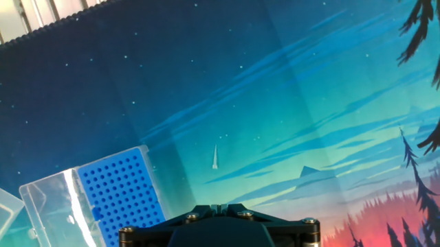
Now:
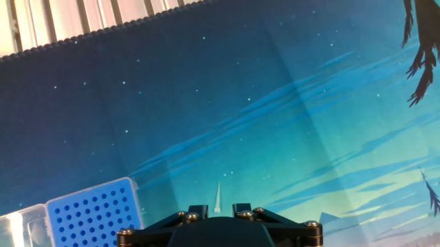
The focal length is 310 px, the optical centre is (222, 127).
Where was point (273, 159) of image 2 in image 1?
[263, 122]
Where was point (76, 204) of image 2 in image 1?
[99, 169]
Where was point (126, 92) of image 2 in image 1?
[128, 66]
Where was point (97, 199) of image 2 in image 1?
[115, 165]
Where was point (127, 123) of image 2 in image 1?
[133, 95]
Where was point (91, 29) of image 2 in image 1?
[88, 5]
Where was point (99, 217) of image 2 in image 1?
[119, 178]
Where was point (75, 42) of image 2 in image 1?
[76, 19]
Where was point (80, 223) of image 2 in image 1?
[105, 183]
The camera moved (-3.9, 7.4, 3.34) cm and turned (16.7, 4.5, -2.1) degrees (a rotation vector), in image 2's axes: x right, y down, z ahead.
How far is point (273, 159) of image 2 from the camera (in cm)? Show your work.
Same point in image 1: (263, 122)
Lens distortion: small
With the camera's turn undone = (263, 122) rotated by (-16.7, -4.5, 2.1) degrees = (238, 215)
Disparity in y = 215 - 159 = 56 px
Pixels from centre = 215 - 127 = 88 px
Depth = (focal length * move down - pixels from centre * move ahead) / disparity = (310 * 7.4 - 88 * 3.34) / 56 = (2294 - 293.92) / 56 = 2000.08 / 56 = 35.7 cm
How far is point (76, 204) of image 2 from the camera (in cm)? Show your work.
Same point in image 1: (99, 169)
Lens distortion: small
With the camera's turn undone = (99, 169) rotated by (-16.7, -4.5, 2.1) degrees = (54, 266)
Disparity in y = 266 - 204 = 62 px
Pixels from centre = 266 - 127 = 139 px
Depth = (focal length * move down - pixels from centre * move ahead) / disparity = (310 * 7.4 - 139 * 3.34) / 62 = (2294 - 464.26) / 62 = 1829.74 / 62 = 29.5 cm
